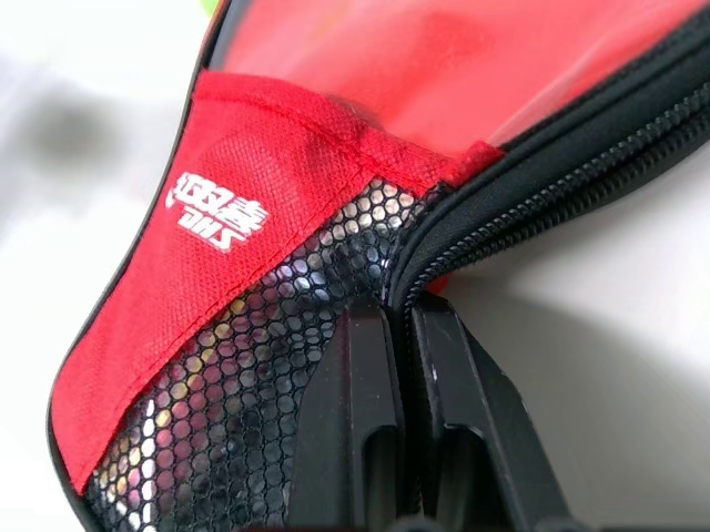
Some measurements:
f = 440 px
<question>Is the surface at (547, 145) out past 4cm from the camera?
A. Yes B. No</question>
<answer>A</answer>
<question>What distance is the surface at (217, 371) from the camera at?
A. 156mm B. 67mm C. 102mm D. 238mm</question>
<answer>C</answer>
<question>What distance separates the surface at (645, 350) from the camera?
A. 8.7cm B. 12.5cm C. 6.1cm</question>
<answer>A</answer>
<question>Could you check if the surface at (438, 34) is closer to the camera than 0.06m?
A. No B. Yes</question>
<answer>A</answer>
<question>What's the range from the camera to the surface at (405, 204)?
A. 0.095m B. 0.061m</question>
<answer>A</answer>
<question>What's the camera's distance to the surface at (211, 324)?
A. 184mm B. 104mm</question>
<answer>B</answer>
